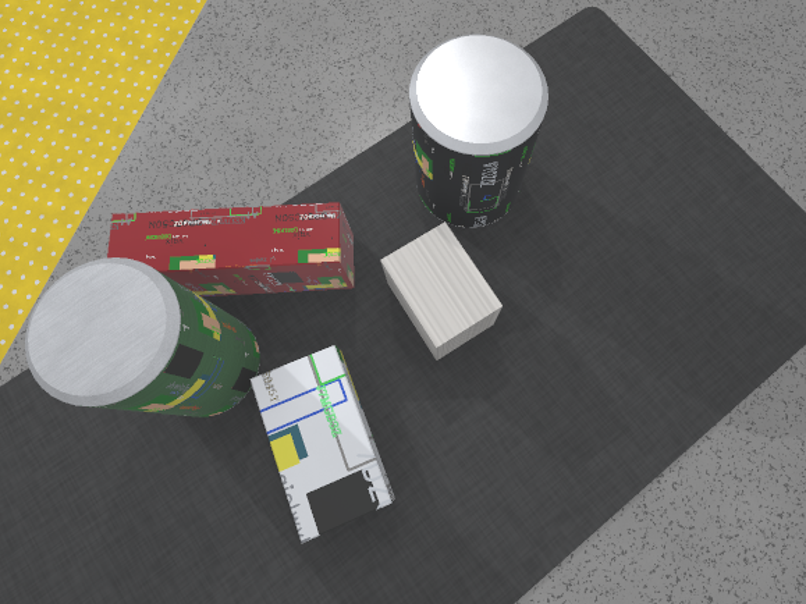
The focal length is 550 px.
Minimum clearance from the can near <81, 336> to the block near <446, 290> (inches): 4
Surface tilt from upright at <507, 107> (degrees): 90
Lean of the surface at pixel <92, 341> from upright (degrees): 90
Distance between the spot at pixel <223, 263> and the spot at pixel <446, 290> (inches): 5
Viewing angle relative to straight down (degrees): 14
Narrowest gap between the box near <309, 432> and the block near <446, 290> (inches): 2
